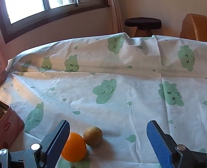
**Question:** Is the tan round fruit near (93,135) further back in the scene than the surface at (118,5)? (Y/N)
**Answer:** N

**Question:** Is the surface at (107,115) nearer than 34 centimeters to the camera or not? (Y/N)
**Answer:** Y

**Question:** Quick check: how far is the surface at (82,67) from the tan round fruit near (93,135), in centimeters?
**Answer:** roughly 19.8 centimeters

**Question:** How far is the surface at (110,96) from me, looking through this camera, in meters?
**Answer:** Depth: 0.222 meters.

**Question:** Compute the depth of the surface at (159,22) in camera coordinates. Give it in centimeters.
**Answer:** I'd estimate 157.9 centimeters.

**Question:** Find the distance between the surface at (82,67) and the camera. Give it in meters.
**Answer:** Maybe 0.307 meters.

